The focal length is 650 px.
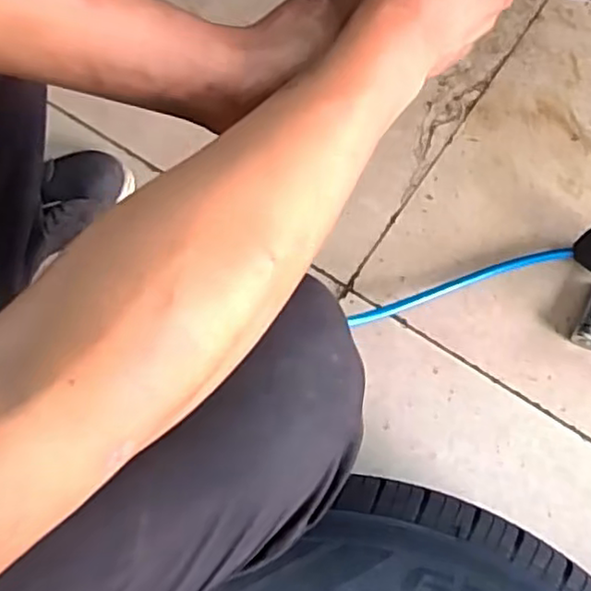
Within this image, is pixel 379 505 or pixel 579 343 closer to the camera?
pixel 379 505

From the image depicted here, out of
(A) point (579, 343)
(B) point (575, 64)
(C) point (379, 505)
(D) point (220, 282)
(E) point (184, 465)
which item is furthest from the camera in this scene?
(B) point (575, 64)

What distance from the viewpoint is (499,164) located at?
29.08 inches

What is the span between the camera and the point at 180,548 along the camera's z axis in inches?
12.66

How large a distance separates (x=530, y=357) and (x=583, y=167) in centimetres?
24.5

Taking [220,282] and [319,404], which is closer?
[220,282]

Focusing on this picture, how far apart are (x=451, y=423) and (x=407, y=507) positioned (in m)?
0.214

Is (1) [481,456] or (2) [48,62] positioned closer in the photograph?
(2) [48,62]

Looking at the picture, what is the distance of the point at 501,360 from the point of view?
2.223 feet

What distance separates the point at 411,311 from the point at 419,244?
0.269ft

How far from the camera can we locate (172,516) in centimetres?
31.5

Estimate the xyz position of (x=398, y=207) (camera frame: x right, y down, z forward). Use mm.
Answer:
(122, -103, 737)

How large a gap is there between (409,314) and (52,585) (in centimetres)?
45.7

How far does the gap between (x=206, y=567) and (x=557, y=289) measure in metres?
0.495

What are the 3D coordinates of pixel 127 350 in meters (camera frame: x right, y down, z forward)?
(-0.059, 0.018, 0.257)

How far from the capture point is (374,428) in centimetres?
68.1

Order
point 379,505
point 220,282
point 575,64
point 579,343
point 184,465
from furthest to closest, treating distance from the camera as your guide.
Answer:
point 575,64, point 579,343, point 379,505, point 184,465, point 220,282

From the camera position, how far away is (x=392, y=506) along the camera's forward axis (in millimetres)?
471

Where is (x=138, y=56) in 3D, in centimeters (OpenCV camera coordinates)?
(-7.7, -12.2, 33.5)

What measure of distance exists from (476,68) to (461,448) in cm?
46.2

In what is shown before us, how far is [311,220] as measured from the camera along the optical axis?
0.304m

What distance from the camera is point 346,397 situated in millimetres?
353

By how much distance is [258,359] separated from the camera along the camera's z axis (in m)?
0.328
